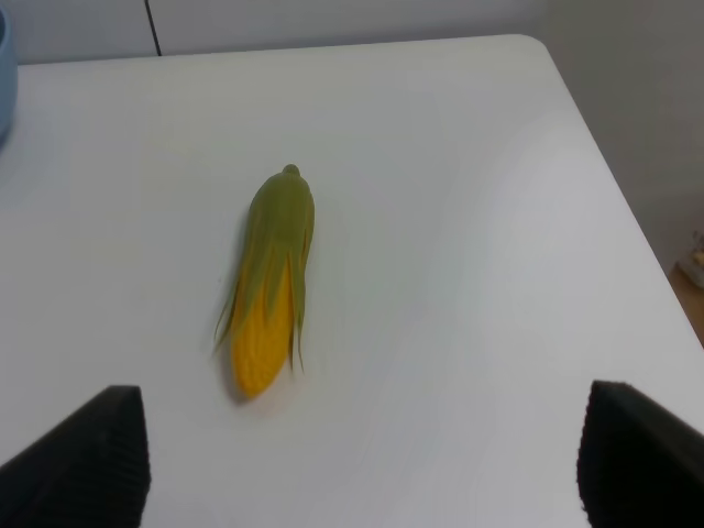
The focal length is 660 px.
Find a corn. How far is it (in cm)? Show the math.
Pixel: (271, 287)
Endpoints: (234, 278), (305, 285)
Apparent size = sqrt((305 - 234)^2 + (285 - 278)^2) = 71 px
Real size: about 4.8 cm
Distance = focal length * real size / apparent size = 660 * 4.8 / 71 = 44.6 cm
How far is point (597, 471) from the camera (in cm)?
11.5
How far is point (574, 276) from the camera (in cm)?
48.1
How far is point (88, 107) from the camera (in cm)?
61.1
